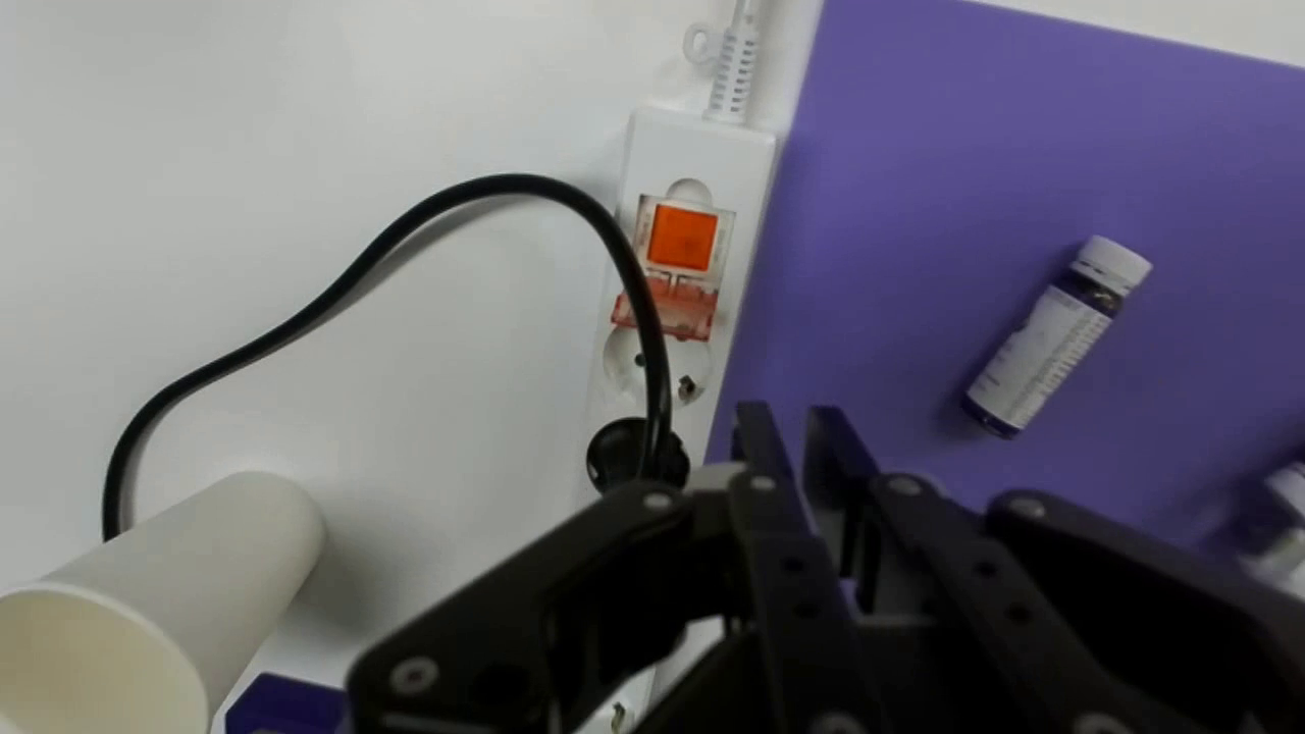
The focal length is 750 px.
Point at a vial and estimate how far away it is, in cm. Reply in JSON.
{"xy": [1076, 309], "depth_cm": 26.2}
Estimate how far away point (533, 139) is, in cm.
28.3
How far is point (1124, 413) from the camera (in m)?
0.294
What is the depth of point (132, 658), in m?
0.253
